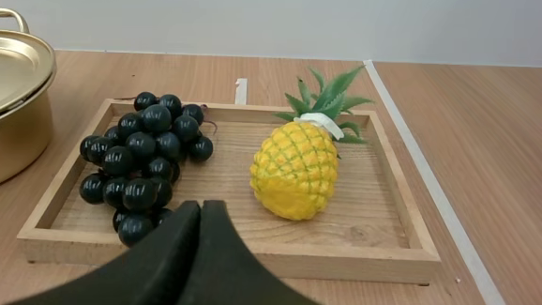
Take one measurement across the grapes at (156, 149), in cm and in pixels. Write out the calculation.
True span ~ 11.0 cm
Edges: (97, 204), (202, 108)
Span in the image = sqrt((202 - 97)**2 + (204 - 108)**2) = 142 px
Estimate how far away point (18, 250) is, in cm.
24.2
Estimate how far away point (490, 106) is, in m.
0.396
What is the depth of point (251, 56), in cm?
48.3
